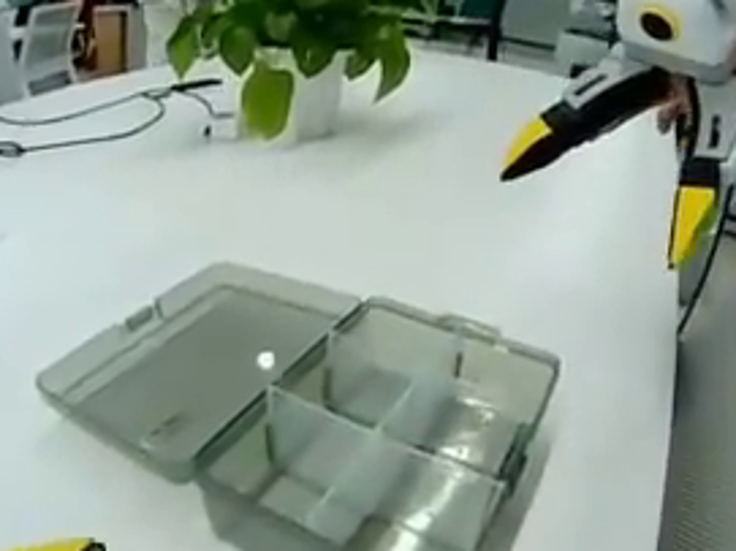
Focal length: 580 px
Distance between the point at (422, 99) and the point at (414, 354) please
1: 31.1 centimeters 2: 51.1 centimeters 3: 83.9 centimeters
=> 3
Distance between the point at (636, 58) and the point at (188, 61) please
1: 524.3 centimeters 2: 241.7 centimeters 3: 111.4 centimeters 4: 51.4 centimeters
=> 4
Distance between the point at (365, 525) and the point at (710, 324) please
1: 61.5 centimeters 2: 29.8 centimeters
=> 2
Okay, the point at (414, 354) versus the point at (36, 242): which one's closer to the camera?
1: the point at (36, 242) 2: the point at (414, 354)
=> 2
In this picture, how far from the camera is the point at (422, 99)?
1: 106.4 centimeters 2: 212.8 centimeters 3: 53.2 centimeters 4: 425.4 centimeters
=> 1
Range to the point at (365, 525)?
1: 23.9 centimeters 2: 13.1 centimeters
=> 1
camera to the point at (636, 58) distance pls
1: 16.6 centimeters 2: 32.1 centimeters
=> 2
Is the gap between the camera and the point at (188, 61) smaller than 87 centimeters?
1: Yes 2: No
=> 1
